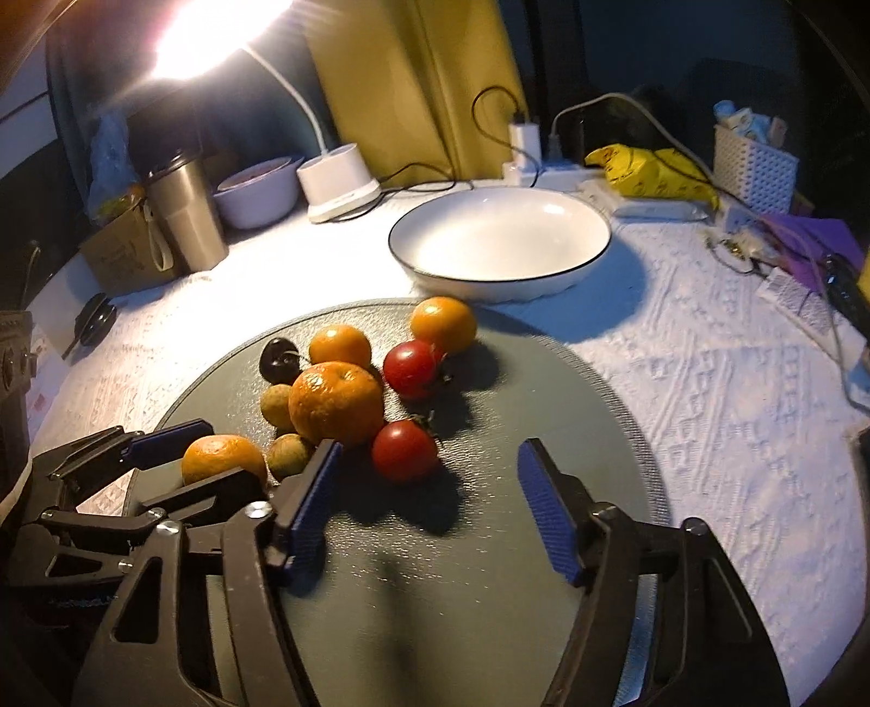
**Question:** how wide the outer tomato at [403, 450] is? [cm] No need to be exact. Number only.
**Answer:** 3

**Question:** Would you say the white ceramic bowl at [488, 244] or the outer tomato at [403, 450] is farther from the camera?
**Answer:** white ceramic bowl

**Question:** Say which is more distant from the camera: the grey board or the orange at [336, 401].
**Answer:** orange

